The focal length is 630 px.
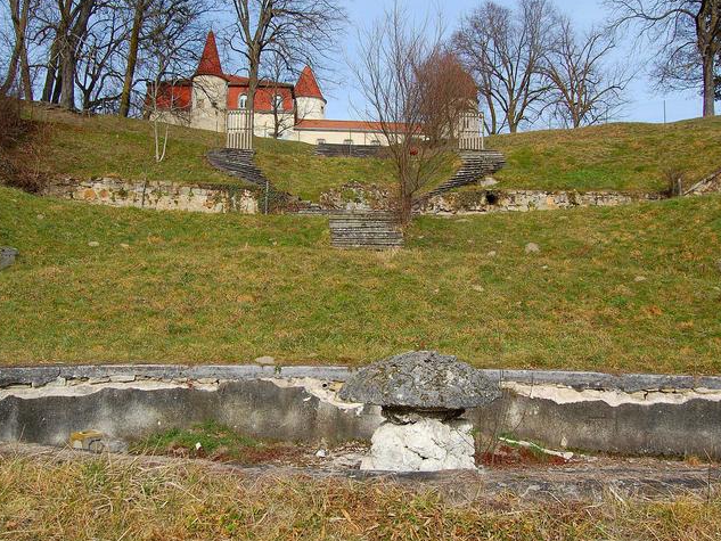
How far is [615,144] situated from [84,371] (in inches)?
826

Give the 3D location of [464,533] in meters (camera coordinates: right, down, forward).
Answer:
(0.45, 1.14, 2.72)

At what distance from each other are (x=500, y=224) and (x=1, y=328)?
11.0 m

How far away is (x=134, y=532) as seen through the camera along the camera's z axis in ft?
8.29

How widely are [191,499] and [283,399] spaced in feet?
11.5

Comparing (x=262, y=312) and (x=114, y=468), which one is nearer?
(x=114, y=468)

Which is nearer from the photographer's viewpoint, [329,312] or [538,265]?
[329,312]

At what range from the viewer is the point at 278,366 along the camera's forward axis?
6390 millimetres

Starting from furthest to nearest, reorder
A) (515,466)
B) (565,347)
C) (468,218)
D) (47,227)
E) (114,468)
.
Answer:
1. (468,218)
2. (47,227)
3. (565,347)
4. (515,466)
5. (114,468)

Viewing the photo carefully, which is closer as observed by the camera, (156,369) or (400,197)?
(156,369)

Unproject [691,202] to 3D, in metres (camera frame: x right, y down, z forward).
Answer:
(7.38, -1.52, 14.16)

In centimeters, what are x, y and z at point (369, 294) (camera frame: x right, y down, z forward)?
(14, 36, 945)

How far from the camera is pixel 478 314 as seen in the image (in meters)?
8.73

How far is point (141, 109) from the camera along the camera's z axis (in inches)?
1150

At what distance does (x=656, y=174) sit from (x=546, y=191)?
360cm

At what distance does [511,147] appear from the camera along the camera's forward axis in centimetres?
2388

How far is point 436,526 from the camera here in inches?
108

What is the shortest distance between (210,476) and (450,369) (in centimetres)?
211

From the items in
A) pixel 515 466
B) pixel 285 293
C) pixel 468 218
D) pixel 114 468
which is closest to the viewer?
pixel 114 468

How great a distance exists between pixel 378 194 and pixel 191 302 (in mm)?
11774

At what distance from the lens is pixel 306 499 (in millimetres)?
2868

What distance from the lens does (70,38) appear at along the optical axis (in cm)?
2552

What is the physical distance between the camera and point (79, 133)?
2108 centimetres
